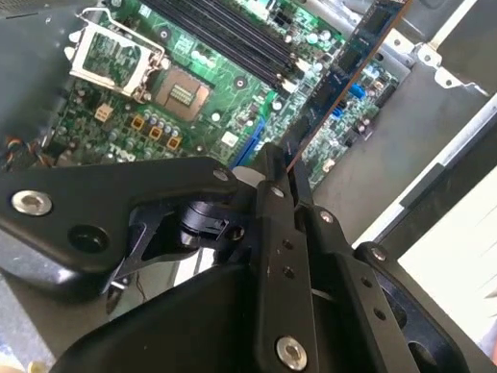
The width of the processor chip at (183, 94) is 4.0 centimeters.
